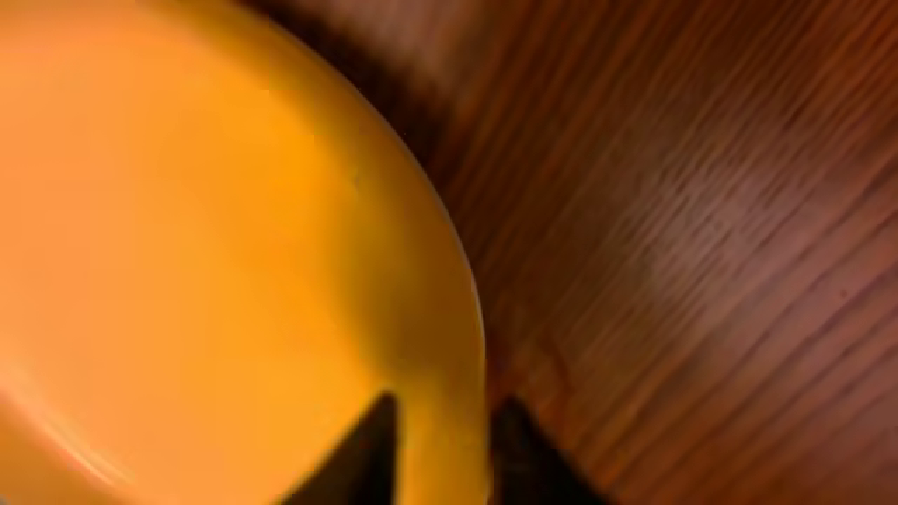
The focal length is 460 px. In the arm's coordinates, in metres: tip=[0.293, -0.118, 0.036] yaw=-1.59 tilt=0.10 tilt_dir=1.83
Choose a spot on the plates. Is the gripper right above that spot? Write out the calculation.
Plates: pixel (212, 239)
Going straight down, the gripper lands at: (454, 340)
Error right in the image: about -0.065 m
Error up in the image: about 0.023 m
Image right, in the arm's axes = (cos(yaw), sin(yaw)) = (cos(-1.59), sin(-1.59)) = (-0.019, -1.000)
Image up, in the arm's axes = (-sin(yaw), cos(yaw)) = (1.000, -0.019)
Move = error right * image right + error up * image up = -0.065 * (-0.019, -1.000) + 0.023 * (1.000, -0.019) = (0.024, 0.065) m
Target = tip + move = (0.293, -0.118) + (0.024, 0.065) = (0.317, -0.053) m
Length of the move = sqrt(0.024^2 + 0.065^2) = 0.069 m
Lined up (within 0.02 m)? 0.069 >= 0.02, so no
